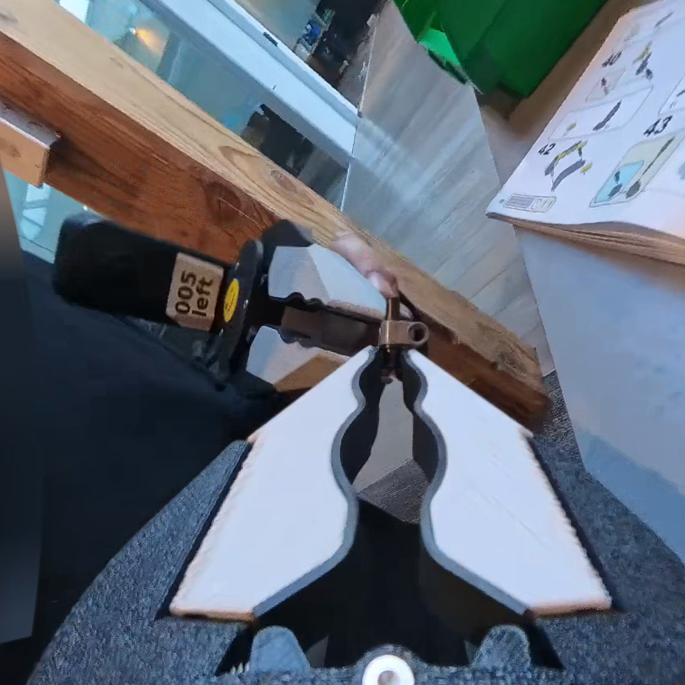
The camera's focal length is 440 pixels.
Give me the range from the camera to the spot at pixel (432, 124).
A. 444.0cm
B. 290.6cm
B
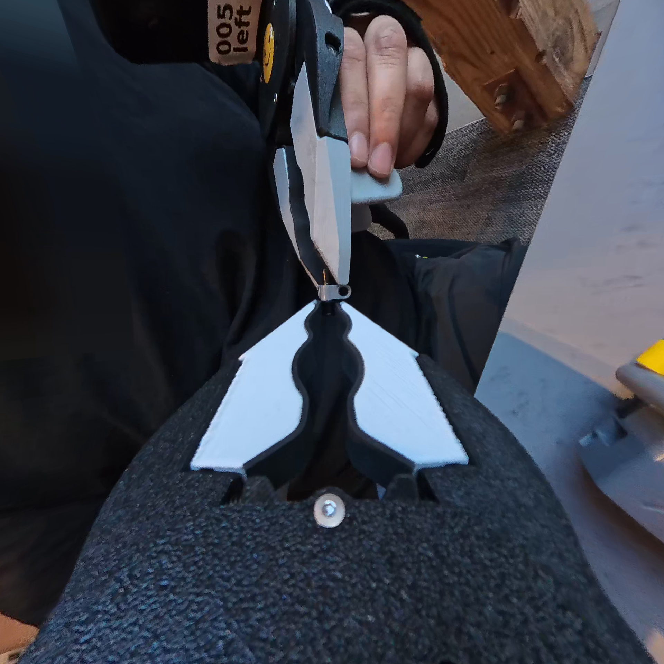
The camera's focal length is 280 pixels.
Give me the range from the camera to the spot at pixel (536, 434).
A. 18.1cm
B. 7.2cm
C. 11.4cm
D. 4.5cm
C
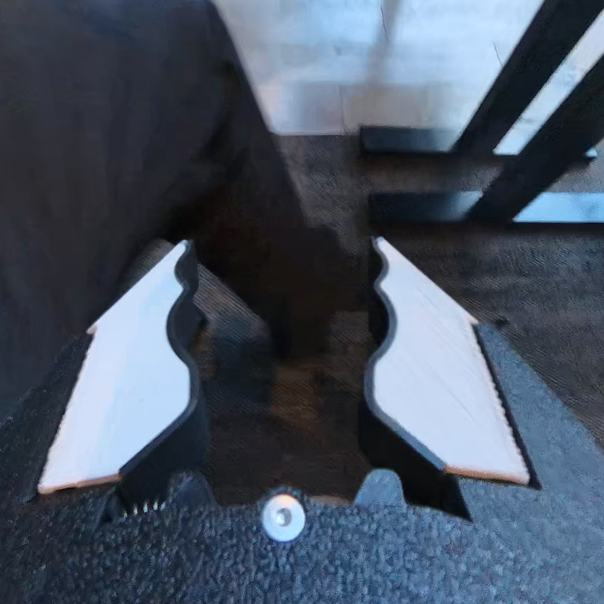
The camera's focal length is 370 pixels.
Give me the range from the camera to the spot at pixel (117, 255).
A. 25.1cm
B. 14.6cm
A
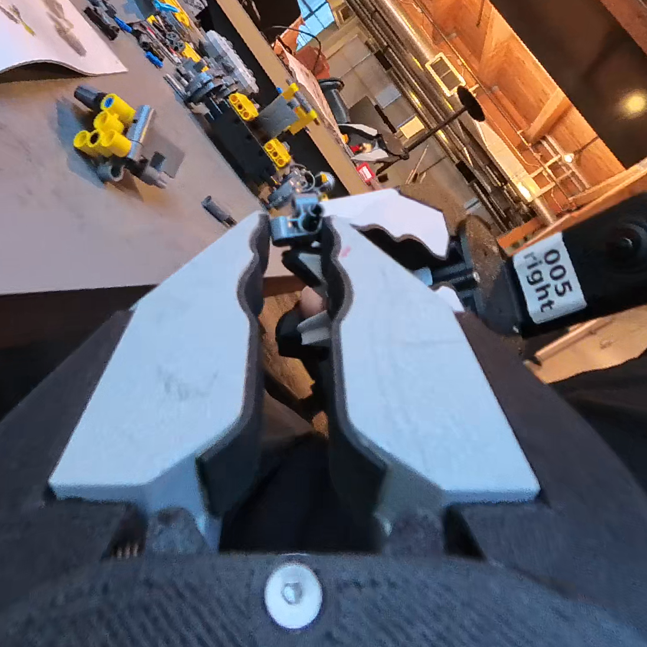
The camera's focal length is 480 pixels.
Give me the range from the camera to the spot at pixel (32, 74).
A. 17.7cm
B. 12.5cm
A
